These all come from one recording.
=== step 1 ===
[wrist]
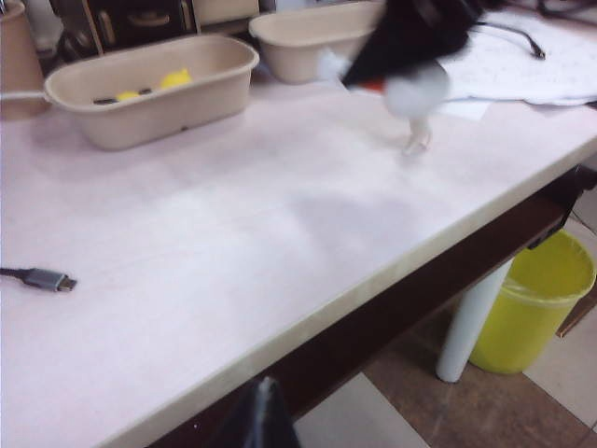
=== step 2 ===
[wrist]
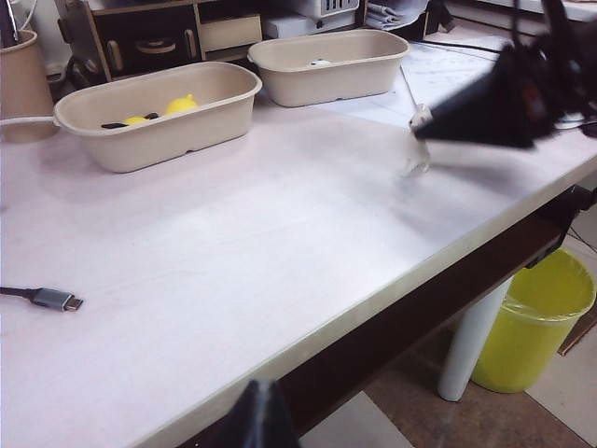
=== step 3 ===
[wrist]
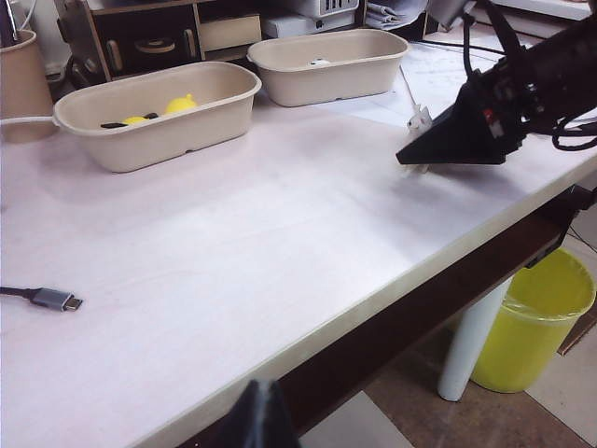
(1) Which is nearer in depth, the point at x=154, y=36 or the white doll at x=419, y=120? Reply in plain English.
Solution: Closer: the white doll at x=419, y=120
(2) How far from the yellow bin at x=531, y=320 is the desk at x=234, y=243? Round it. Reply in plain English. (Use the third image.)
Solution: ~74 cm
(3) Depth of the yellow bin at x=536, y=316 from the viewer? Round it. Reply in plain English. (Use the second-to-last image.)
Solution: Roughly 83 cm from the viewpoint.
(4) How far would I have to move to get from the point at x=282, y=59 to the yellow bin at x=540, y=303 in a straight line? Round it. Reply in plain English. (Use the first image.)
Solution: Just about 69 cm.
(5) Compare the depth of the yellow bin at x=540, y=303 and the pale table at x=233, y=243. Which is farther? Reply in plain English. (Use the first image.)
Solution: The yellow bin lies farther out.
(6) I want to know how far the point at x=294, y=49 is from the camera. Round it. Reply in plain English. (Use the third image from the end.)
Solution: Roughly 44 cm from the viewpoint.
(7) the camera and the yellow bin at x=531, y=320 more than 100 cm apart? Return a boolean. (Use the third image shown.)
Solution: false
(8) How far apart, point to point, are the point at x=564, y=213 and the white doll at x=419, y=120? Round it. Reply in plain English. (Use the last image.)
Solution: Around 23 cm.
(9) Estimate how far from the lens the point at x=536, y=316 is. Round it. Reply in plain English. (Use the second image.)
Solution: About 83 cm.
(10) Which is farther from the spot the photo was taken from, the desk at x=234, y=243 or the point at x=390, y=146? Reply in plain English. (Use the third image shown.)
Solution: I think the point at x=390, y=146.
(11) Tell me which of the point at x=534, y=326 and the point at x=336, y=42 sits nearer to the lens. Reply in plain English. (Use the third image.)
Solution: The point at x=336, y=42, by the look of it.
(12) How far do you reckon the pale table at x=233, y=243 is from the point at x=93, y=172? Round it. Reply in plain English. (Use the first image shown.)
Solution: About 15 cm apart.
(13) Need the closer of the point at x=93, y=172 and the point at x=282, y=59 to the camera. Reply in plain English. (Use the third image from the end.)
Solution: The point at x=93, y=172 is nearer.
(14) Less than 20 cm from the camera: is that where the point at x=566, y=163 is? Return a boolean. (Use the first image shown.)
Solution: false
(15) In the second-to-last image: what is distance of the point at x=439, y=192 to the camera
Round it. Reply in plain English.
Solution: 35 cm.
